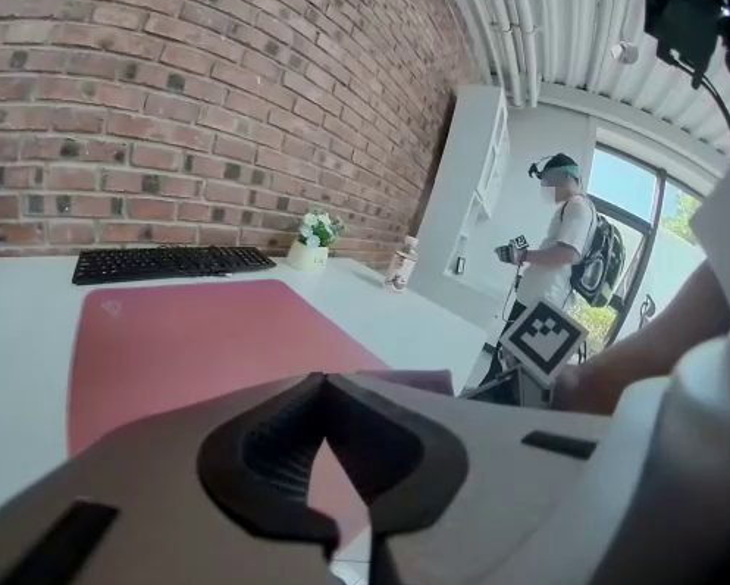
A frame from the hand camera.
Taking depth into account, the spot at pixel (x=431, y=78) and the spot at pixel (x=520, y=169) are 1634 millimetres apart.
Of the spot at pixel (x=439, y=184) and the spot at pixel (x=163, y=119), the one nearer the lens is the spot at pixel (x=163, y=119).
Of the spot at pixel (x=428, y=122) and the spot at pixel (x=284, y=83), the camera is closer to the spot at pixel (x=284, y=83).
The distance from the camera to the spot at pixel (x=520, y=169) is 1929 millimetres.
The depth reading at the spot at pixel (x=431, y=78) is 888 millimetres.
